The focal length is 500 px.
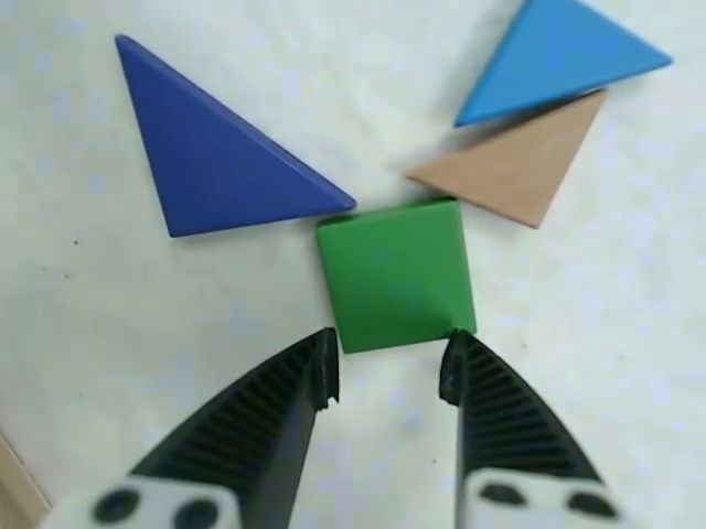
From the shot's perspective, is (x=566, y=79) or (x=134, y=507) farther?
(x=566, y=79)

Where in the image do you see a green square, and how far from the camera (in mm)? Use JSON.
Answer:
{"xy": [397, 269], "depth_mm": 122}

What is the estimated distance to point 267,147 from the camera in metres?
0.115

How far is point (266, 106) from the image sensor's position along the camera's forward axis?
121 mm

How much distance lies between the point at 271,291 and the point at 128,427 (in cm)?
6.6

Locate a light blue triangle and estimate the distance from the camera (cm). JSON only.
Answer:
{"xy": [552, 55], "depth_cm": 10.4}

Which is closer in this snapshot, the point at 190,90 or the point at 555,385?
the point at 190,90

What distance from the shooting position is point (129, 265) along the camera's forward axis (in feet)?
0.448

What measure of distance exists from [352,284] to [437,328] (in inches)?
0.96

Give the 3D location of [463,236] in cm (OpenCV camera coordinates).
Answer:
(2.5, -0.7, 12.7)

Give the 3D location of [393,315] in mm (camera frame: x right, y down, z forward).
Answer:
(7, 13, 126)

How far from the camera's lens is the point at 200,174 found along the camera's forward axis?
0.390ft

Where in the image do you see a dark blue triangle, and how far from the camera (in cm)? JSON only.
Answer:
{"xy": [211, 155], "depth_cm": 11.7}

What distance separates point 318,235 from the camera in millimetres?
121

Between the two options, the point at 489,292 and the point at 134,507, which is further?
the point at 489,292

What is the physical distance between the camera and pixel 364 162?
0.404ft

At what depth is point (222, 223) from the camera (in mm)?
122

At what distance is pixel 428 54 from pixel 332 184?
0.037m

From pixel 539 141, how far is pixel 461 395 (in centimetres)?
5.8

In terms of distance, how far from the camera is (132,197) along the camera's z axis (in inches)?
5.13

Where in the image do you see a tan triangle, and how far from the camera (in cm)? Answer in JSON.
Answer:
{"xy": [514, 165], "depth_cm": 11.2}
